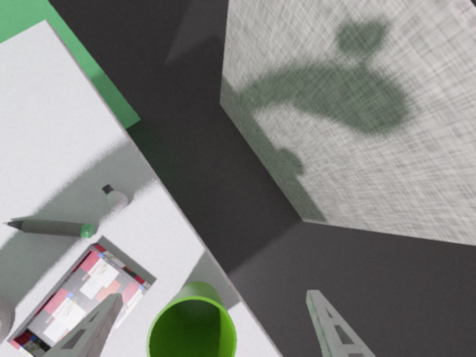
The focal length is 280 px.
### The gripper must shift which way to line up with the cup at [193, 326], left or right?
left

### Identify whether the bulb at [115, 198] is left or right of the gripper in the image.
left

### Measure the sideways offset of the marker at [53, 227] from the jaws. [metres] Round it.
left 0.22 metres

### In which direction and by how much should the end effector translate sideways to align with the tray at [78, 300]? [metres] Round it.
left 0.19 metres

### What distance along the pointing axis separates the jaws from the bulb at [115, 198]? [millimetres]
228 millimetres

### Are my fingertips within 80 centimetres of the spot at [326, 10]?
yes

